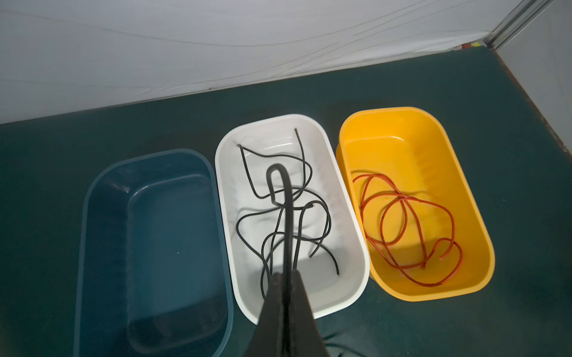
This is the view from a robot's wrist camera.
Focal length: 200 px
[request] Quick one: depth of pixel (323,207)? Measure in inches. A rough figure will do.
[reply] 12 inches
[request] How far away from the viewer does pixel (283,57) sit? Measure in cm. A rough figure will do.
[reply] 39 centimetres
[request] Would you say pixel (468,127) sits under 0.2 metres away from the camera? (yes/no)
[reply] no
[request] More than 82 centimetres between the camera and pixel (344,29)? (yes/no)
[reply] no
